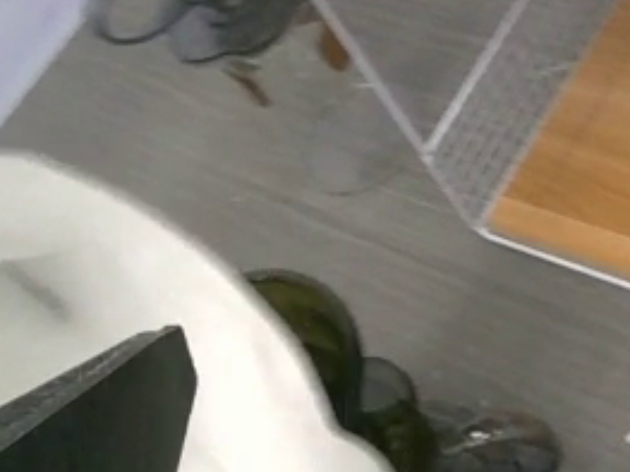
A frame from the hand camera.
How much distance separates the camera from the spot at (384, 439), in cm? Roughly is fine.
40
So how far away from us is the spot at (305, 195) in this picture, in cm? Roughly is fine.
67
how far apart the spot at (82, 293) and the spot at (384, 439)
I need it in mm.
218
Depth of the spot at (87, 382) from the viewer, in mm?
125
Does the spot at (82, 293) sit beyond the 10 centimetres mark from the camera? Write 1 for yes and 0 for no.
1
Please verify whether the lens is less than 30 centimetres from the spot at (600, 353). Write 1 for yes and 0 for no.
0
